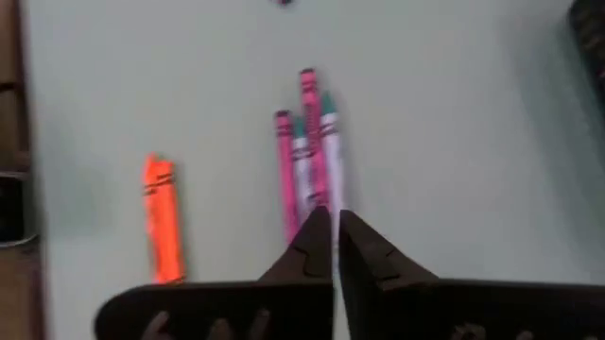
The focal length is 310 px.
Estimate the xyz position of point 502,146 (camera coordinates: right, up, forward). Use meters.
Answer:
(0.094, 0.011, 0.146)

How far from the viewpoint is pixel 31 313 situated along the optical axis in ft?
0.58

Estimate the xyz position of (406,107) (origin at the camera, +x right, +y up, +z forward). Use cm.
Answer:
(5.1, 3.2, 15.7)

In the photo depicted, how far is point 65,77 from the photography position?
0.653 feet

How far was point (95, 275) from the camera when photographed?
178 mm

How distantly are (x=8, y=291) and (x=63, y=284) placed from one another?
0.03m

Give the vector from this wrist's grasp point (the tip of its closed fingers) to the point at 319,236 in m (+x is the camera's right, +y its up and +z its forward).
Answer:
(-0.007, 0.001, -0.029)

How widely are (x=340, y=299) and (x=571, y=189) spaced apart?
0.12m

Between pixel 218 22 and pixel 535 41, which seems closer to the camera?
pixel 535 41

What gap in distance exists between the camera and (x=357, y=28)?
165 millimetres

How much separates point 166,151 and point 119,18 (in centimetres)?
9.6

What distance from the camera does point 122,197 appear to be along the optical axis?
18.2 cm

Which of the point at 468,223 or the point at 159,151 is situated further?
the point at 159,151

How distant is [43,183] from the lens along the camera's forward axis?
0.19m

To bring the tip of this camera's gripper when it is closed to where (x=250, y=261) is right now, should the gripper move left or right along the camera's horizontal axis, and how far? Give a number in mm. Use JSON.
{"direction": "left", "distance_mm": 41}

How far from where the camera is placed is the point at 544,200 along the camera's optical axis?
0.457 feet

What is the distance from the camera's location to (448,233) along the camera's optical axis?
145 mm

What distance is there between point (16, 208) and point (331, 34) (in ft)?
0.68

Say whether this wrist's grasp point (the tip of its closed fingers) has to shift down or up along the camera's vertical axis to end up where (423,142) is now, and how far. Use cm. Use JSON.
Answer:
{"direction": "up", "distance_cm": 3.2}

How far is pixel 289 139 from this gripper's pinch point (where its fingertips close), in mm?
66

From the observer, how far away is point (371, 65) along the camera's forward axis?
162 millimetres

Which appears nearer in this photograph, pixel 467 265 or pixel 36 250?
pixel 467 265

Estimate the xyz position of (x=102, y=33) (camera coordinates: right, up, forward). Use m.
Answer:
(-0.133, 0.089, 0.197)

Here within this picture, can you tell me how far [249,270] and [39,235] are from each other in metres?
0.14

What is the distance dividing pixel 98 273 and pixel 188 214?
0.07 m
